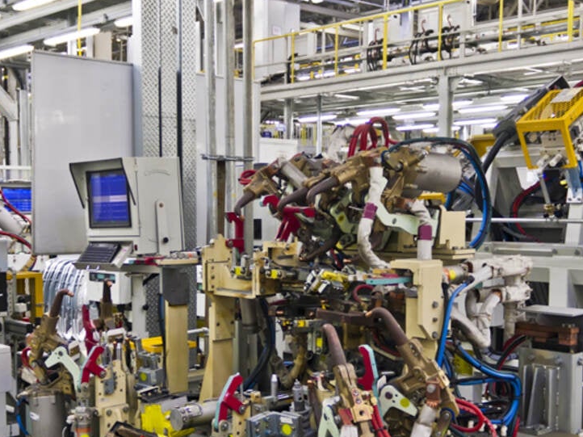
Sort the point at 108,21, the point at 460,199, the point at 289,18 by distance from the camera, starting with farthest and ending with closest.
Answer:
the point at 289,18, the point at 108,21, the point at 460,199

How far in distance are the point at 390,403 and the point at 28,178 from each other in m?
9.38

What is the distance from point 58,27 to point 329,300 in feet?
29.3

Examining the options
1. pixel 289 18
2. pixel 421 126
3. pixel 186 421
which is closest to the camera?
pixel 186 421

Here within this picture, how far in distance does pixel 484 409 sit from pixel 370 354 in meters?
1.11

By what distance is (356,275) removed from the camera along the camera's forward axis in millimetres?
2967

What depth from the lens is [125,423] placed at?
3285 mm

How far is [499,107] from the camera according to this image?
13.9 meters

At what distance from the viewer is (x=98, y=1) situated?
10.4m

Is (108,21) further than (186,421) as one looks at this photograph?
Yes

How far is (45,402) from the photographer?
3.64 m

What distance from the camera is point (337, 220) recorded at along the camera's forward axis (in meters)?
3.21

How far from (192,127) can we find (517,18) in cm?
723

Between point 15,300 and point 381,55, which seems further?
point 381,55

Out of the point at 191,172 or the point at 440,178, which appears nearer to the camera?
the point at 440,178

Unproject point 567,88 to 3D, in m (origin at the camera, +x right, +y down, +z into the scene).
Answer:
(1.83, -0.86, 5.41)

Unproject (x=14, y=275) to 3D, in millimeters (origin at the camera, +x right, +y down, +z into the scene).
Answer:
(-2103, 428, 5875)

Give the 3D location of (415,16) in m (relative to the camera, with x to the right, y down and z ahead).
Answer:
(1.91, -3.12, 12.59)

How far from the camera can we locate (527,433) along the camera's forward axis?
3333 millimetres

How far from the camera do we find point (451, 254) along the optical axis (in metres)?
3.25

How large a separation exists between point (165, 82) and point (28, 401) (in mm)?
2421

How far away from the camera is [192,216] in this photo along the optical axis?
206 inches

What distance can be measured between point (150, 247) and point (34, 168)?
1084 mm
